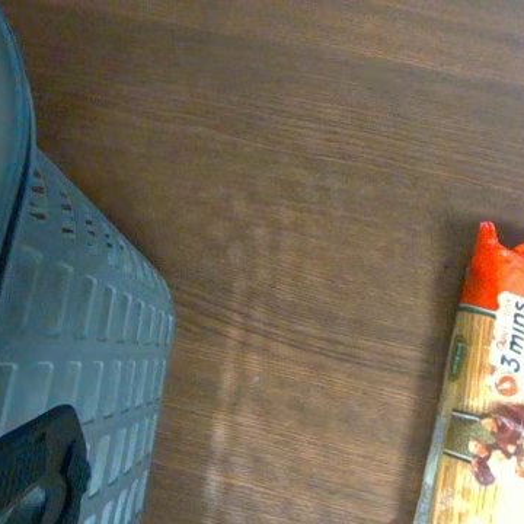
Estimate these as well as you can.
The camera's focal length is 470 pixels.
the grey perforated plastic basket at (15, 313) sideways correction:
9.6 centimeters left
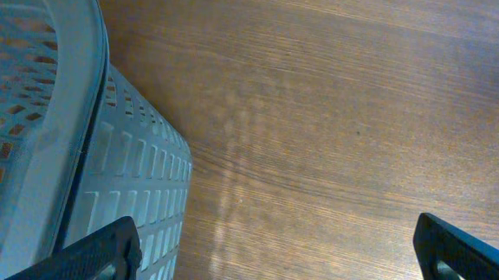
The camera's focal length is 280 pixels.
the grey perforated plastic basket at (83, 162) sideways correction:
8.5 centimeters left
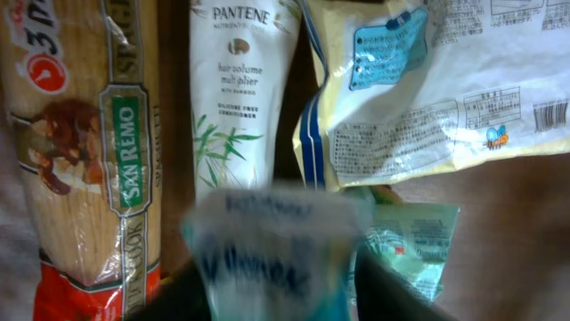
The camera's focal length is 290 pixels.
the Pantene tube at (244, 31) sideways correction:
2.1 centimeters left
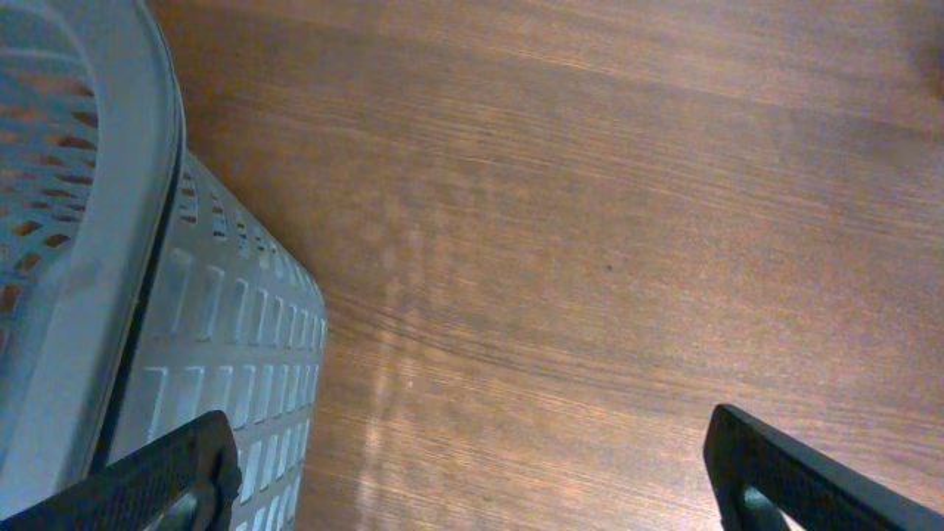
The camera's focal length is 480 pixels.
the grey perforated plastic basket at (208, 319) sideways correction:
9.8 centimeters left
